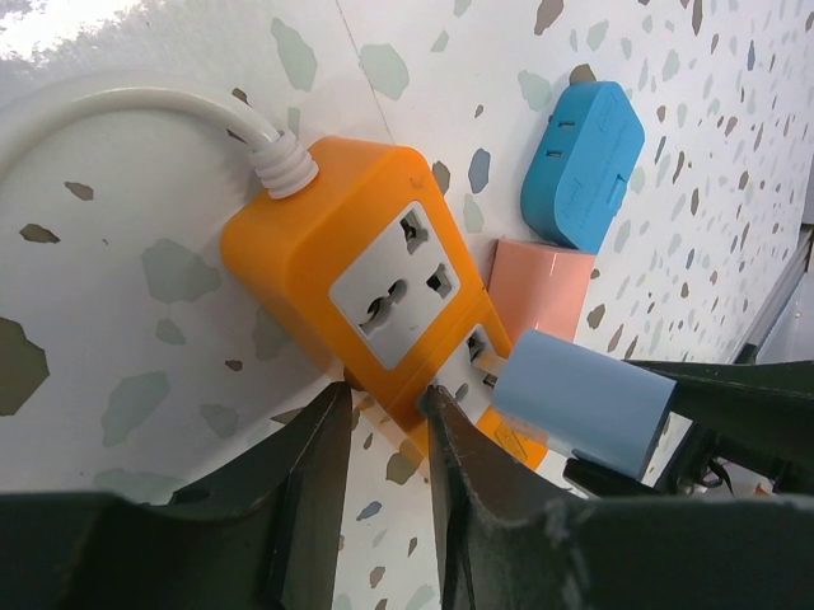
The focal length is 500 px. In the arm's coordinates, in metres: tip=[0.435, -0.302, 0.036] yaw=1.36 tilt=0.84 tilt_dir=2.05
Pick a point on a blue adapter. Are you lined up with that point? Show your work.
Blue adapter: at (575, 184)
Where the gripper would land if lowered vertically: (387, 390)
Gap right in the image ≈ 0.100 m
Gap up in the image ≈ 0.053 m
Image right, in the arm's axes = (cos(yaw), sin(yaw)) = (cos(1.36), sin(1.36)) = (0.209, 0.978)
Image up, in the arm's axes = (-sin(yaw), cos(yaw)) = (-0.978, 0.209)
Move = gap right × image right + gap up × image up = 0.100 × (0.209, 0.978) + 0.053 × (-0.978, 0.209) = (-0.031, 0.109) m
Target = tip + move = (0.435, -0.302) + (-0.031, 0.109) = (0.404, -0.193) m
Distance to move = √((-0.031)² + 0.109²) = 0.113 m
Lined up (within 0.02 m)? 0.113 ≥ 0.02, so no
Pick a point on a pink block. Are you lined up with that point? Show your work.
Pink block: at (538, 285)
Where the gripper would land if lowered vertically: (387, 390)
Gap right in the image ≈ 0.072 m
Gap up in the image ≈ 0.018 m
Image right, in the arm's axes = (cos(yaw), sin(yaw)) = (cos(1.36), sin(1.36)) = (0.209, 0.978)
Image up, in the arm's axes = (-sin(yaw), cos(yaw)) = (-0.978, 0.209)
Move = gap right × image right + gap up × image up = 0.072 × (0.209, 0.978) + 0.018 × (-0.978, 0.209) = (-0.003, 0.074) m
Target = tip + move = (0.435, -0.302) + (-0.003, 0.074) = (0.432, -0.228) m
Distance to move = √((-0.003)² + 0.074²) = 0.074 m
Lined up (within 0.02 m)? 0.074 ≥ 0.02, so no
